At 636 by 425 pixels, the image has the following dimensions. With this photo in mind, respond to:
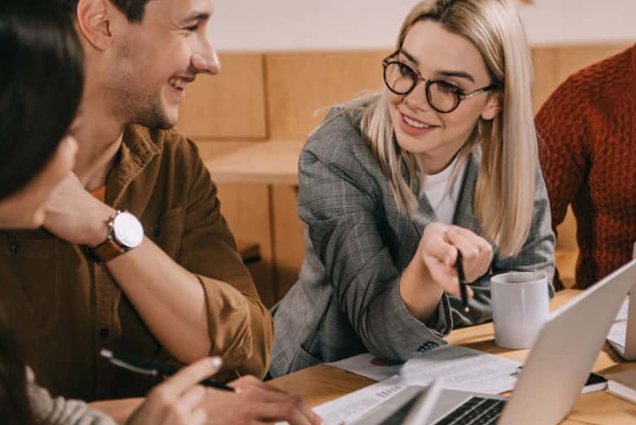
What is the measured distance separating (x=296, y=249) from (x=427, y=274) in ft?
6.39

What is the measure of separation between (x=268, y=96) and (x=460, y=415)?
8.13 feet

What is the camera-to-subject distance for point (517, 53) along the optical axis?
5.68 ft

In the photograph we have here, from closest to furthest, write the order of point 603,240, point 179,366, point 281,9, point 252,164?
point 179,366, point 603,240, point 252,164, point 281,9

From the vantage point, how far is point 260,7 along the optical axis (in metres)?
3.72

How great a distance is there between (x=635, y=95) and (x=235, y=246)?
105 centimetres

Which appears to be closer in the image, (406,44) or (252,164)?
(406,44)

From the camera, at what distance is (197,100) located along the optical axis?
142 inches

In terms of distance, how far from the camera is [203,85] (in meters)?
3.56

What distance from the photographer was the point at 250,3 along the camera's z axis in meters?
3.73

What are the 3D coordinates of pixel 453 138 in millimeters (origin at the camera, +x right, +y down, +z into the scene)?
(252, -137, 1733)

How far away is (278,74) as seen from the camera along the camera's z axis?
11.4 feet

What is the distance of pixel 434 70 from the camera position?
5.46ft

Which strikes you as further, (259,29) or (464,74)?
(259,29)

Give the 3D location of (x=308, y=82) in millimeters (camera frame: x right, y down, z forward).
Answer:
(-34, -474, 3418)

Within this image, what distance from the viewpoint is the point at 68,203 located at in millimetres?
1310

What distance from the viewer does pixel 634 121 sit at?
2.09m

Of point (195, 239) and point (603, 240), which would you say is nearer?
point (195, 239)

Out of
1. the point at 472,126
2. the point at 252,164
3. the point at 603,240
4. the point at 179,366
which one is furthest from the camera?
the point at 252,164

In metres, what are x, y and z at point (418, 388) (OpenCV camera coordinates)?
(0.14, 0.24, 1.27)

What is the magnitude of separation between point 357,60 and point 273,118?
0.41 m

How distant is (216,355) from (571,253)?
69.9 inches

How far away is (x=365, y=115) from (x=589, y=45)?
1.46 meters
